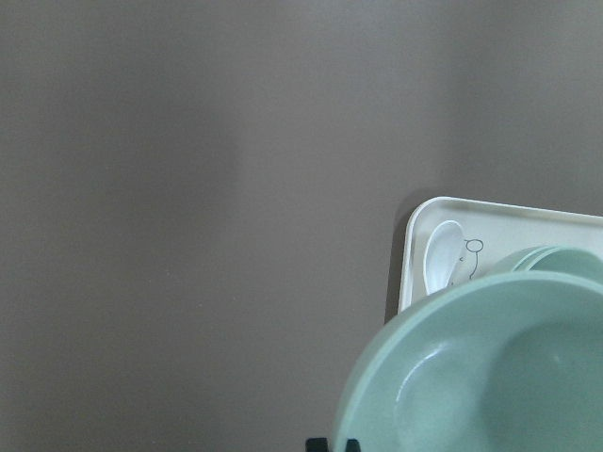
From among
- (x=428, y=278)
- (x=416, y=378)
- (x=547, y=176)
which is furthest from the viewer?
(x=547, y=176)

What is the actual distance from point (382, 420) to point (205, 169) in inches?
8.82

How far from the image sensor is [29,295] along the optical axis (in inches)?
12.09

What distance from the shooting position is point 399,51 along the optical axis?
0.388 meters

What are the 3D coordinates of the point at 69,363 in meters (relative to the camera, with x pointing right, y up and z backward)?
(-0.168, -0.097, -0.316)

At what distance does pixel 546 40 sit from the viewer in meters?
0.437

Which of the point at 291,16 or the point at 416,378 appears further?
the point at 291,16

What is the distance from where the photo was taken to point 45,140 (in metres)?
0.307

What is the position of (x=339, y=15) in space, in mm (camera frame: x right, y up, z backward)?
(32, 180, -370)

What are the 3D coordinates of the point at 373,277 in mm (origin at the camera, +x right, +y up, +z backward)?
(63, -43, -389)

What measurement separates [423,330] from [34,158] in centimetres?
28.1

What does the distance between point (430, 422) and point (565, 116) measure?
378 millimetres

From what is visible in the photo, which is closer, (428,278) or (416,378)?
(416,378)

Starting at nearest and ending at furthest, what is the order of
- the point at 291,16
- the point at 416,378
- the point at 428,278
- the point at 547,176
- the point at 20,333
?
the point at 416,378
the point at 20,333
the point at 291,16
the point at 428,278
the point at 547,176

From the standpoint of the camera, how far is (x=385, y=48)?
1.259 ft

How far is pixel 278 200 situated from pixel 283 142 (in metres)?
0.047

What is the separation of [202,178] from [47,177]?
107 mm

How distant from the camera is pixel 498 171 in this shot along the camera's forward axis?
42.5 centimetres

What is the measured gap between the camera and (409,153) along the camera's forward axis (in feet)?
1.296

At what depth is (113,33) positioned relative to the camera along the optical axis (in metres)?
0.318

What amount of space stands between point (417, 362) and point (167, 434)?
0.746ft

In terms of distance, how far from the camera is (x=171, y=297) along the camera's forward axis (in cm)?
33.7

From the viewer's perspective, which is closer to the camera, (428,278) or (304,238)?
(304,238)
